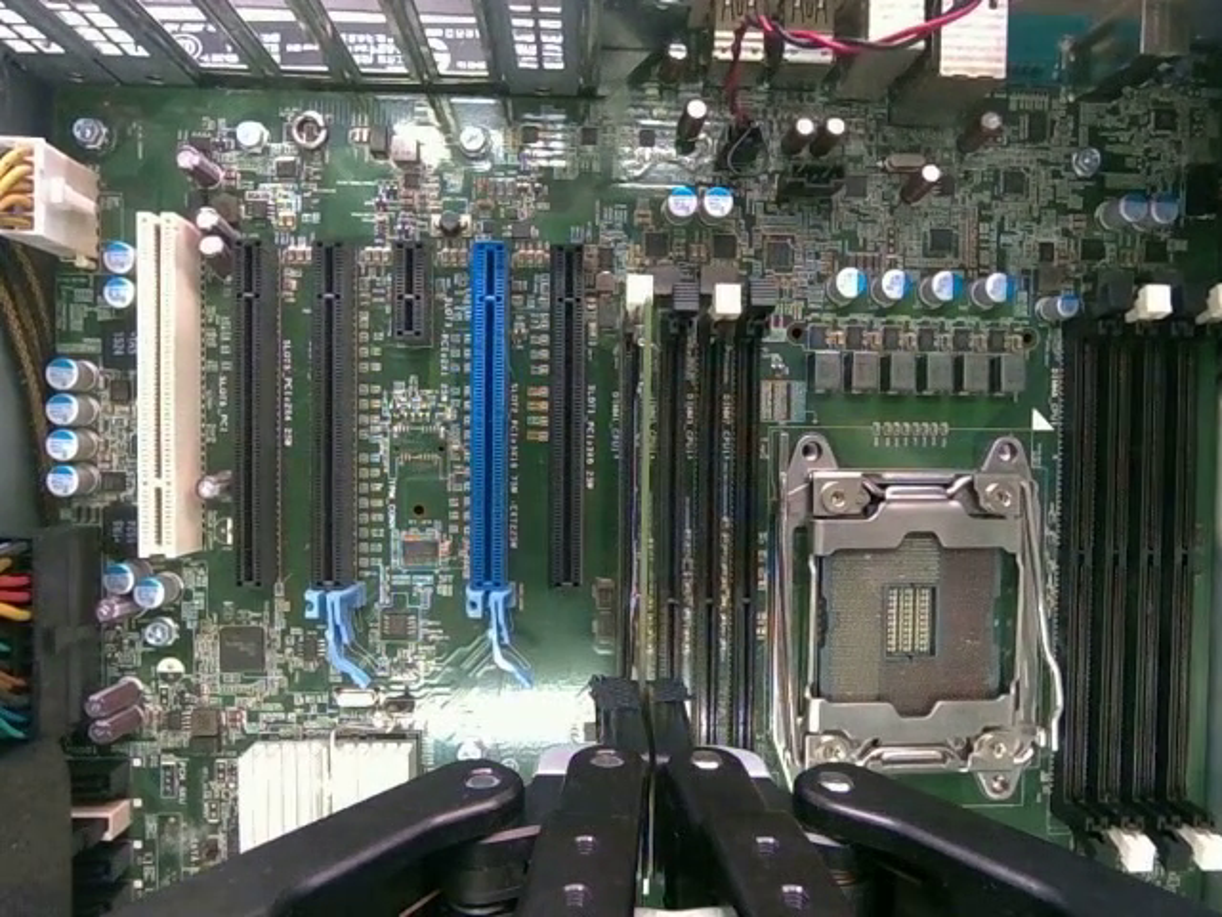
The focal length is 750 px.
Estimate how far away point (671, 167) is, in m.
0.204
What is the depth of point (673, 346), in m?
0.202
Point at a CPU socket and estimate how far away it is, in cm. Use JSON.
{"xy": [913, 663], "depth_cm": 20.8}
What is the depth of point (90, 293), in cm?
19.6
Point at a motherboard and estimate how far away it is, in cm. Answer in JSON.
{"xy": [485, 405], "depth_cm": 19.7}
